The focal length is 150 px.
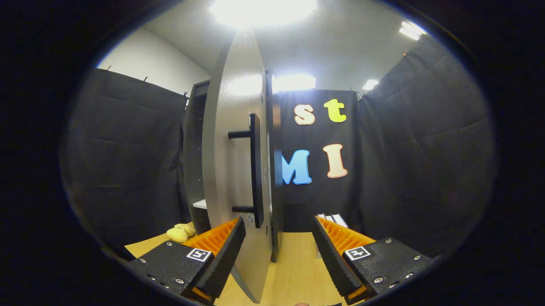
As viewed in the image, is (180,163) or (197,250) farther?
(180,163)

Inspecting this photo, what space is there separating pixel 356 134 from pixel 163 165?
5.490 feet

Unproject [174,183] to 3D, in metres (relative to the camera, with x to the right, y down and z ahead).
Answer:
(-0.876, 0.297, 1.052)

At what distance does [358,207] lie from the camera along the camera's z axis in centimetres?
89.4

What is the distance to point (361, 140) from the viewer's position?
40.16 inches

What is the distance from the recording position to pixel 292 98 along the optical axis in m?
1.28

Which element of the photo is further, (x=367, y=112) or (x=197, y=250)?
(x=367, y=112)

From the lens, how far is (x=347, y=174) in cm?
98.1

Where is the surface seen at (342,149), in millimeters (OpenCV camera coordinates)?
(550, -36, 1052)

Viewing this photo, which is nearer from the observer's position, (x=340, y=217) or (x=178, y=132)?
(x=340, y=217)

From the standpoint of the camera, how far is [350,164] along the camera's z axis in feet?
3.28

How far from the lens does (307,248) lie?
0.57 meters

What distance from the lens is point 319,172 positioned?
3.458 feet

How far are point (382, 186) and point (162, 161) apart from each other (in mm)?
1705

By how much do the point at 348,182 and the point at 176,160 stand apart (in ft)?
4.87

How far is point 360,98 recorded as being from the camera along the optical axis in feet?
3.72

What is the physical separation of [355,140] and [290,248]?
3.335ft
